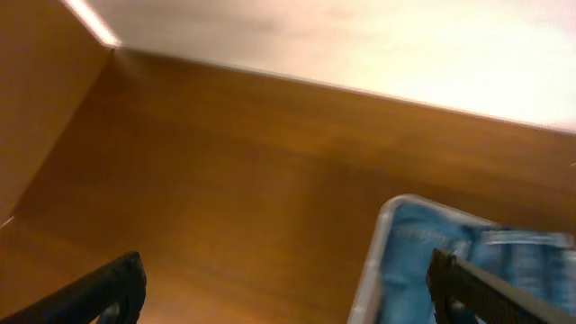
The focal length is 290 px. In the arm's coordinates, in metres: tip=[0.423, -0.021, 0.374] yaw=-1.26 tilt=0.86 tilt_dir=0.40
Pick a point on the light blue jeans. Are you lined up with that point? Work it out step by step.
Light blue jeans: at (528, 256)
Where the gripper would land if it went straight down: (313, 283)
Offset right in the picture ~ 0.216 m
Offset up in the picture ~ 0.023 m
Picture right, in the arm's axes = (cos(yaw), sin(yaw)) = (cos(-1.26), sin(-1.26)) = (0.306, -0.952)
Picture up, in the arm's axes = (-sin(yaw), cos(yaw)) = (0.952, 0.306)
Move = offset right * picture right + offset up * picture up = 0.216 * (0.306, -0.952) + 0.023 * (0.952, 0.306) = (0.088, -0.199) m
Target = tip + move = (0.423, -0.021) + (0.088, -0.199) = (0.511, -0.220) m
Length of the move = sqrt(0.088**2 + (-0.199)**2) = 0.218 m
Lined up (within 0.02 m)? 0.218 >= 0.02, so no
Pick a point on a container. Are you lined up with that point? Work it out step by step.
Container: at (369, 292)
Where the gripper would land if it went straight down: (313, 283)
Offset right in the picture ~ 0.064 m
Offset up in the picture ~ -0.010 m
Picture right, in the arm's axes = (cos(yaw), sin(yaw)) = (cos(-1.26), sin(-1.26)) = (0.306, -0.952)
Picture up, in the arm's axes = (-sin(yaw), cos(yaw)) = (0.952, 0.306)
Move = offset right * picture right + offset up * picture up = 0.064 * (0.306, -0.952) + (-0.010) * (0.952, 0.306) = (0.010, -0.064) m
Target = tip + move = (0.423, -0.021) + (0.010, -0.064) = (0.433, -0.085) m
Length of the move = sqrt(0.010**2 + (-0.064)**2) = 0.065 m
Lined up (within 0.02 m)? 0.065 >= 0.02, so no
